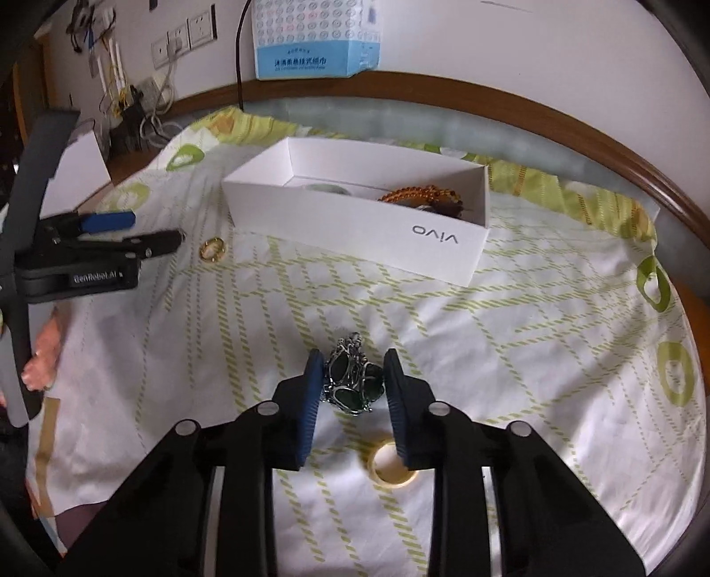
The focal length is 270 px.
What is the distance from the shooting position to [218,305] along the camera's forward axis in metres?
0.157

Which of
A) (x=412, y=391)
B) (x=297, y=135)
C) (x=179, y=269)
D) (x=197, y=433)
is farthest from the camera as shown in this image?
(x=297, y=135)

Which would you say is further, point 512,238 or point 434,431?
point 512,238

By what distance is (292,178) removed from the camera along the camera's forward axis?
0.257 metres

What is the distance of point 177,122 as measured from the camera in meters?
0.431

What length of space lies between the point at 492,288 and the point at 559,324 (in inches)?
2.10

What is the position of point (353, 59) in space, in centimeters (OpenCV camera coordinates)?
(0.0, -26.5, 22.9)

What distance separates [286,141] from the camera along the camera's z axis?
22.7 cm

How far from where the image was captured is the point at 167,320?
0.149 m

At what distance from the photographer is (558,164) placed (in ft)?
0.836

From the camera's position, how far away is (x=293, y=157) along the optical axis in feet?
0.792

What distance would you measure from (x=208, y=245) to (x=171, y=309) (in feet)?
0.201

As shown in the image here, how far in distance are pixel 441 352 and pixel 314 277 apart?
0.286 ft

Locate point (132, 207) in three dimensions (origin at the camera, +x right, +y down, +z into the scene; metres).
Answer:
(-0.281, -0.106, 0.250)

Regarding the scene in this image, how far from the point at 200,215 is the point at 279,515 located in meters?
0.247

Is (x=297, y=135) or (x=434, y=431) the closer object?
(x=434, y=431)

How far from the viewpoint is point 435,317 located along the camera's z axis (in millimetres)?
147
